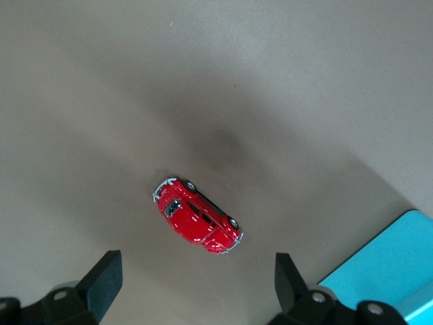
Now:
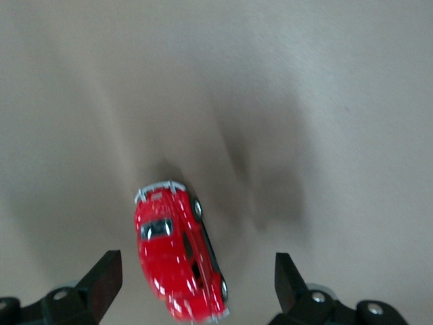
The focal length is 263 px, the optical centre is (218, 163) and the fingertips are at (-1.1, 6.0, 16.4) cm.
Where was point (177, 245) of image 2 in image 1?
[188, 211]
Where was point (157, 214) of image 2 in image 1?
[169, 201]
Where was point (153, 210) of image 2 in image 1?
[166, 200]
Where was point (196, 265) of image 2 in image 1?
[204, 215]
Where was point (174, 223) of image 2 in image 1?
[180, 200]
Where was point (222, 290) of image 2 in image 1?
[232, 224]
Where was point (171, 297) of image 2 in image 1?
[204, 241]
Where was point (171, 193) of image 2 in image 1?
[170, 185]
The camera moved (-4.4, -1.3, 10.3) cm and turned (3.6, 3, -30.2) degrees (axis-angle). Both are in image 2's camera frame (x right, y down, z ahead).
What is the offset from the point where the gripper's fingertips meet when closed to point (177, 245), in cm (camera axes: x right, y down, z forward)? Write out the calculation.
Match in image 1: (188, 211)
Lens distortion: small
Without the rotation = (188, 211) rotated by (-3.6, -3, 30.2) degrees = (149, 202)
Disparity in y = 202 - 245 = -43 px
Pixels from centre = 202 - 163 = 39 px
Depth = (focal length * move down - pixels from centre * move ahead) / disparity = (263 * (-1.3) - 39 * 10.3) / (-43) = (-341.9 - 401.7) / (-43) = -743.6 / (-43) = 17.3 cm
Right of the camera = (x - centre x) * depth / focal length = (177 - 218) * 17.3 / 263 = -2.7 cm
Down from the camera = (y - centre y) * depth / focal length = (245 - 163) * 17.3 / 263 = 5.4 cm
Offset = (right, down, depth) - fingertips = (-2.7, 5.4, 17.3) - (-1.1, 6.0, 16.4) = (-1.6, -0.6, 0.9) cm
Between the fingers? maybe
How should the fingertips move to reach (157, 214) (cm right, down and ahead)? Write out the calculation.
Match in image 1: (169, 201)
Lens distortion: small
Without the rotation = (169, 201) rotated by (-3.6, -3, 30.2) degrees = (138, 184)
Disparity in y = 184 - 214 = -30 px
Pixels from centre = 184 - 163 = 21 px
Depth = (focal length * move down - pixels from centre * move ahead) / disparity = (263 * (-1.3) - 21 * 10.3) / (-30) = (-341.9 - 216.3) / (-30) = -558.2 / (-30) = 18.6 cm
Right of the camera = (x - centre x) * depth / focal length = (157 - 218) * 18.6 / 263 = -4.3 cm
Down from the camera = (y - centre y) * depth / focal length = (214 - 163) * 18.6 / 263 = 3.6 cm
Offset = (right, down, depth) - fingertips = (-4.3, 3.6, 18.6) - (-1.1, 6.0, 16.4) = (-3.2, -2.4, 2.2) cm
Between the fingers? no
